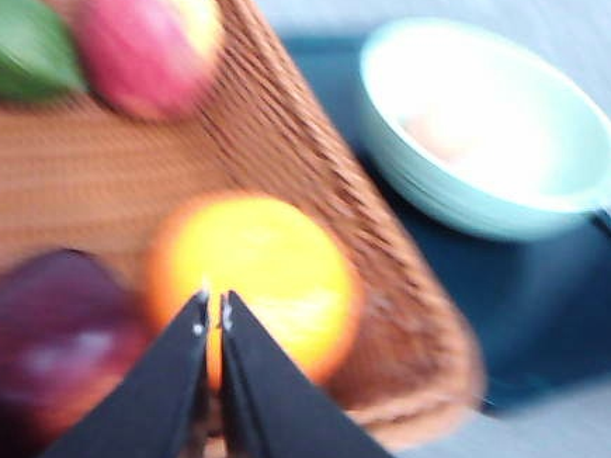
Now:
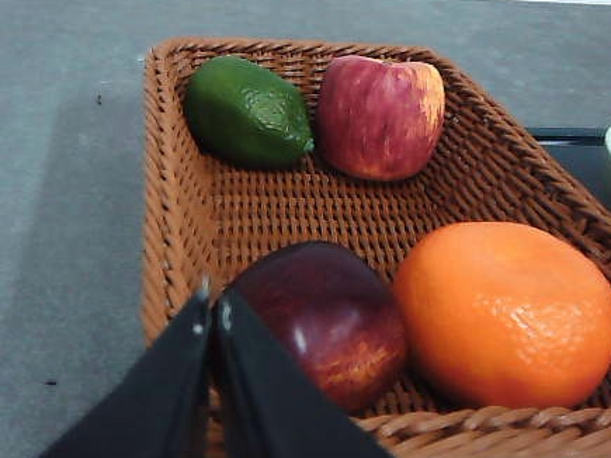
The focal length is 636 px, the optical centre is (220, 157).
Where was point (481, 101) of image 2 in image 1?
[255, 29]
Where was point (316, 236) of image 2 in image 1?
[83, 195]
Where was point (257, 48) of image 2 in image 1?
out of view
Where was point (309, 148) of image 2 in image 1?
[75, 87]
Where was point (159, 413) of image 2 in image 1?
on the gripper
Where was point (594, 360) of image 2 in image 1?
[324, 346]
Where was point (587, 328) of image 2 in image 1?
[319, 319]
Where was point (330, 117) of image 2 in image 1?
[97, 53]
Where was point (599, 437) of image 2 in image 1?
hidden
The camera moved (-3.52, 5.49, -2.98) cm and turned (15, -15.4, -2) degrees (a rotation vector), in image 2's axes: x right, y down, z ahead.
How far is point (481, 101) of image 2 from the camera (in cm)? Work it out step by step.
Match in image 1: (255, 29)
Lens distortion: small
Corrected for the turn = (255, 29) rotated by (-15, 15.4, 2) degrees = (434, 200)
Shift in y = 200 - 101 = 99 px
Pixels from centre = 200 - 157 = 43 px
Depth = (focal length * move down - pixels from centre * move ahead) / shift = (636 * 5.49 - 43 * (-2.98)) / 99 = (3491.64 - (-128.14)) / 99 = 3619.78 / 99 = 36.6 cm
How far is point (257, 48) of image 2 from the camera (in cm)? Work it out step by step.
Match in image 1: out of view, so can't triangulate
Estimated depth ~ 41.2 cm
